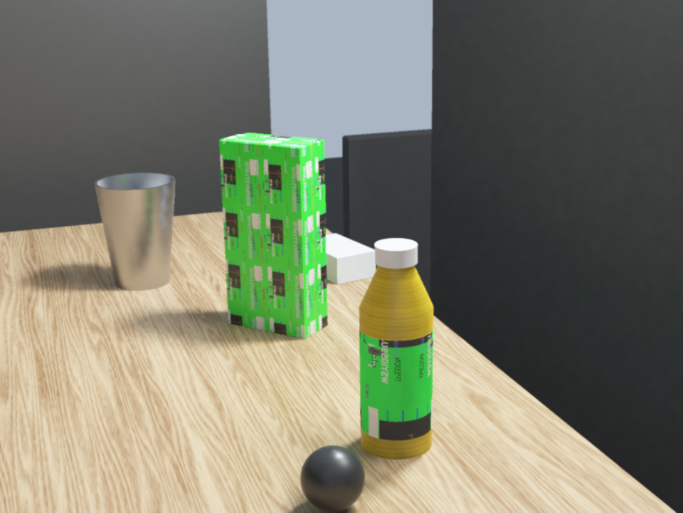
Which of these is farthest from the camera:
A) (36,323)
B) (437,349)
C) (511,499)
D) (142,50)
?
(142,50)

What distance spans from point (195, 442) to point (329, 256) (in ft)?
1.304

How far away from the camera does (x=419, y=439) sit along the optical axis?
0.769 meters

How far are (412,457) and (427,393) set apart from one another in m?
0.048

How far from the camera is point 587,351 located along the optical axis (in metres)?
1.192

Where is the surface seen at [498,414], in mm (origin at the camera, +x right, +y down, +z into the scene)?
(124, 124, 837)

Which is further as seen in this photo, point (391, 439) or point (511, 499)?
point (391, 439)

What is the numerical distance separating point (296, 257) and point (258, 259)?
43mm

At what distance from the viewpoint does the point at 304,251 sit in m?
0.977

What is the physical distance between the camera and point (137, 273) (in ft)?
3.733

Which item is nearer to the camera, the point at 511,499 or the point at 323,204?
the point at 511,499

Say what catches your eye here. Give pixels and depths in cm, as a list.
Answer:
- box (348, 260): 115.3 cm
- bottle (396, 356): 74.5 cm

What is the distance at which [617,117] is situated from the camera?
3.556 ft

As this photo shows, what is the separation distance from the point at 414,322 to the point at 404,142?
63.75 inches

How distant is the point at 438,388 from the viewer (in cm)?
88.6

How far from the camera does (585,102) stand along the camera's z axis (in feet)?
3.742

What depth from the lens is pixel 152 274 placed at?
1.143 metres

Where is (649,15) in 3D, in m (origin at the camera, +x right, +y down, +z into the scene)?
(0.294, -0.230, 1.015)
